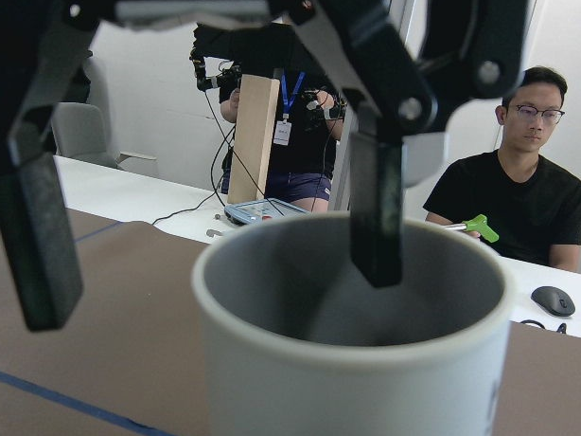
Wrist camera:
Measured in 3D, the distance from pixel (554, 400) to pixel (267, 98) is 1046 mm.
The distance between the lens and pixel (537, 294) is 1000 mm.
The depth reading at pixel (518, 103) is 1380 mm.
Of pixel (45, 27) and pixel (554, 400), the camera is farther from pixel (554, 400).
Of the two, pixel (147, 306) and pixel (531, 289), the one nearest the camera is pixel (147, 306).
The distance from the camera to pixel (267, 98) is 1288 mm.
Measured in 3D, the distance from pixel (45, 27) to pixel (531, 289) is 1199 mm.
